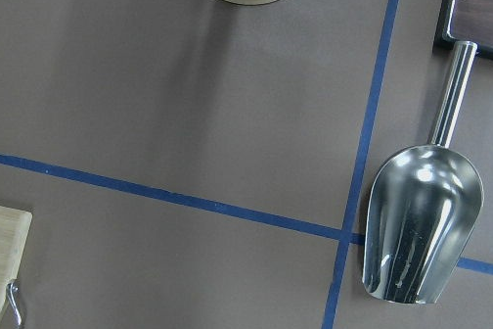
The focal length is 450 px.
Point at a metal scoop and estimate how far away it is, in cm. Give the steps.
Location: (426, 191)
Edges: (392, 157), (482, 193)
Size in pixels = √((482 − 392)² + (193 − 157)²) = 97 px
True size ≈ 8.5 cm
Distance = focal length × true size / size in pixels = 450 × 8.5 / 97 = 39.4 cm
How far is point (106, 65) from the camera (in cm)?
43.5
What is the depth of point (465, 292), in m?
0.431
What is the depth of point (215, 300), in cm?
42.0
